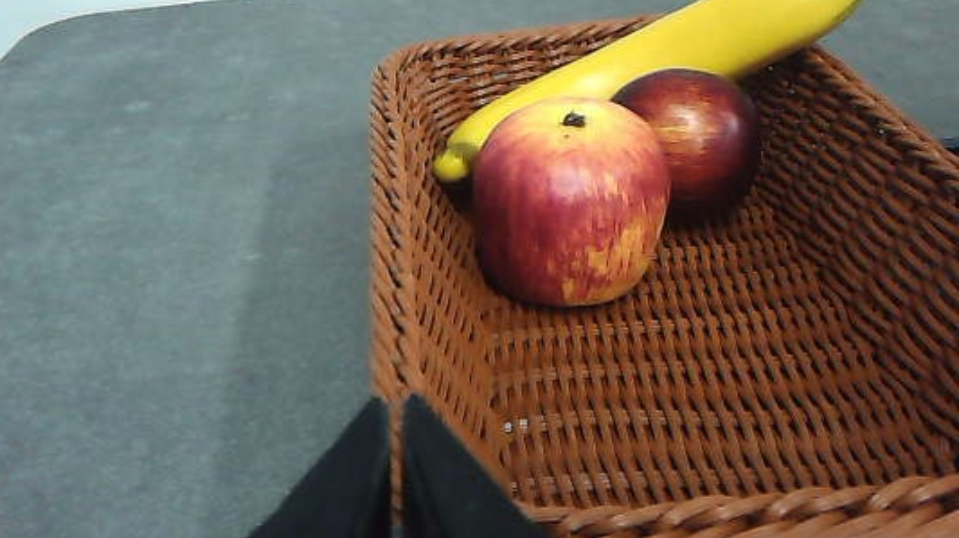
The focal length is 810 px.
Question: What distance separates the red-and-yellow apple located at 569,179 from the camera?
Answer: 26.6 centimetres

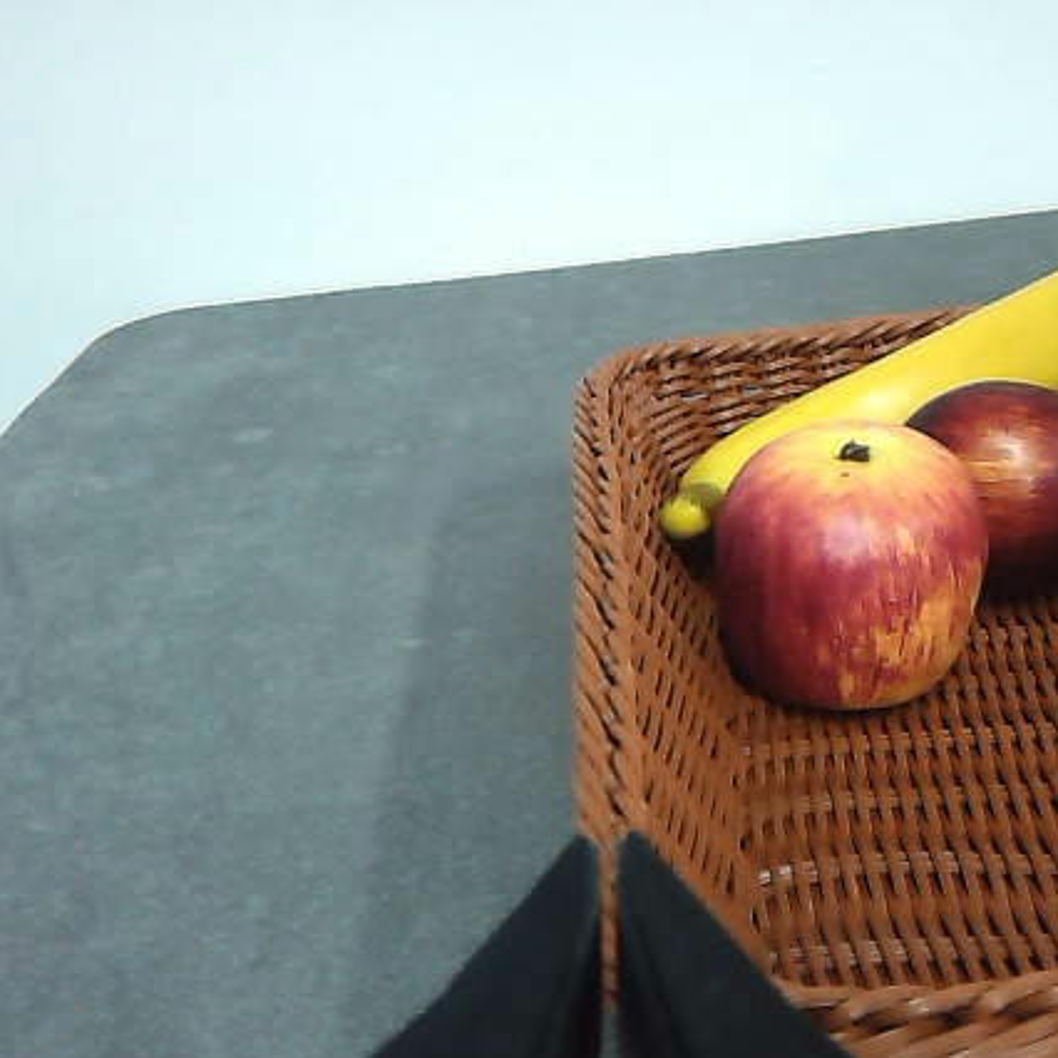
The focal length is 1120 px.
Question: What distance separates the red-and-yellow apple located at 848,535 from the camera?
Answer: 26.6 centimetres

